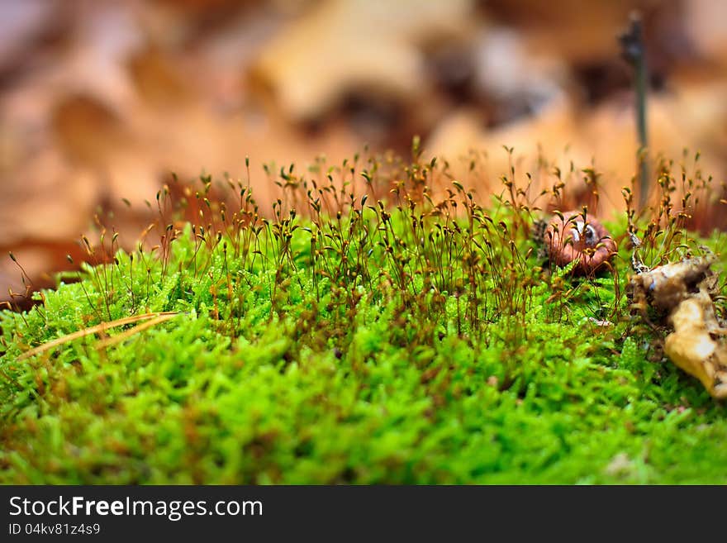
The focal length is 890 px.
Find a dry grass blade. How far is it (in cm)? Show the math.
Location: (92, 332)
Edges: (17, 357), (178, 312)
Size in pixels = sqrt((178 - 17)^2 + (357 - 312)^2) = 167 px
True size: about 3.1 cm
Depth = focal length * true size / size in pixels = 890 * 3.1 / 167 = 16.5 cm
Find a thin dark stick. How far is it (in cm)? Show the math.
Location: (640, 88)
Edges: (634, 12), (645, 204)
Size in pixels = sqrt((645 - 634)^2 + (204 - 12)^2) = 192 px
True size: about 5.0 cm
Depth = focal length * true size / size in pixels = 890 * 5.0 / 192 = 23.2 cm
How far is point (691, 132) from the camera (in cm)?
30.0
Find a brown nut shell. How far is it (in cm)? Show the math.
Location: (578, 242)
Edges: (546, 228), (610, 257)
Size in pixels = sqrt((610 - 546)^2 + (257 - 228)^2) = 70 px
True size: about 1.5 cm
Depth = focal length * true size / size in pixels = 890 * 1.5 / 70 = 19.1 cm
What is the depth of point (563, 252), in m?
0.183
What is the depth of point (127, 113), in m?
0.305
